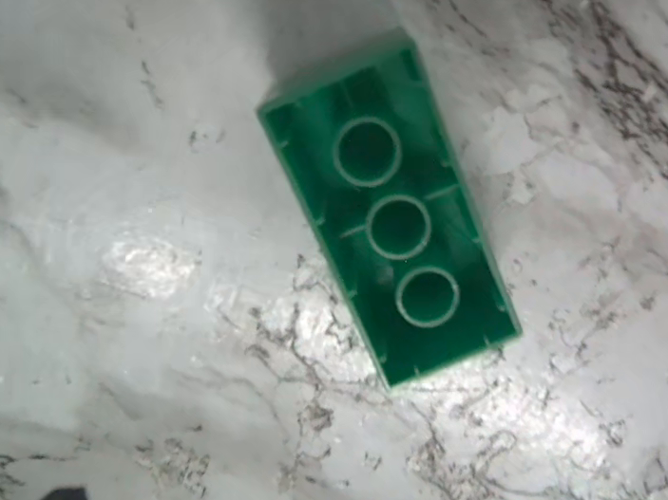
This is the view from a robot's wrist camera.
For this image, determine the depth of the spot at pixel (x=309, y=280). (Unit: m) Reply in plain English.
Seen from the camera, the spot at pixel (x=309, y=280) lies at a depth of 0.154m.
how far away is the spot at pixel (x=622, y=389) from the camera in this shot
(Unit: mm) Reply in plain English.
The spot at pixel (x=622, y=389) is at a depth of 167mm.
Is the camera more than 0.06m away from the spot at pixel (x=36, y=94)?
yes
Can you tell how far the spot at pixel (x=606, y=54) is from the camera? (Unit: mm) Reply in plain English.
In camera coordinates, the spot at pixel (x=606, y=54) has a depth of 131mm.
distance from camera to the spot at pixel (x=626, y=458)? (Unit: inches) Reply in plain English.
The z-distance from the camera to the spot at pixel (x=626, y=458) is 6.9in.
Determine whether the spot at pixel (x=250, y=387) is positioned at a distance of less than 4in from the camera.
no
